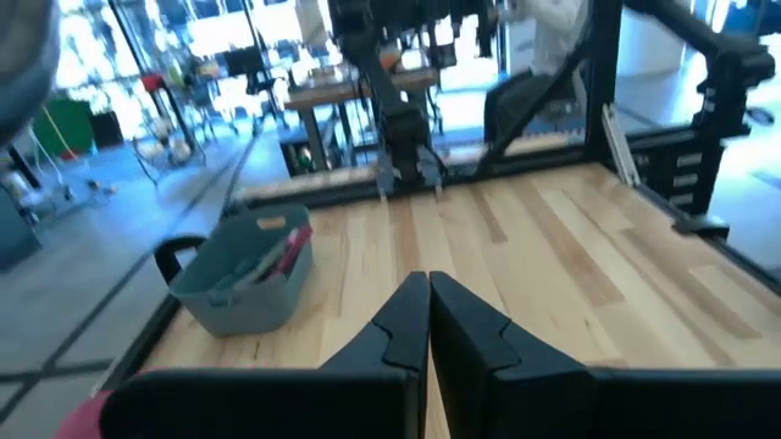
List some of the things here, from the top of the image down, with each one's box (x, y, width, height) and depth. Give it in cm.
1. black monitor: [222, 46, 43, 31], 375.7 cm
2. green bin: [33, 99, 61, 58], 425.6 cm
3. wooden workbench: [144, 165, 637, 204], 51.0 cm
4. gray plastic bin: [170, 206, 142, 131], 47.0 cm

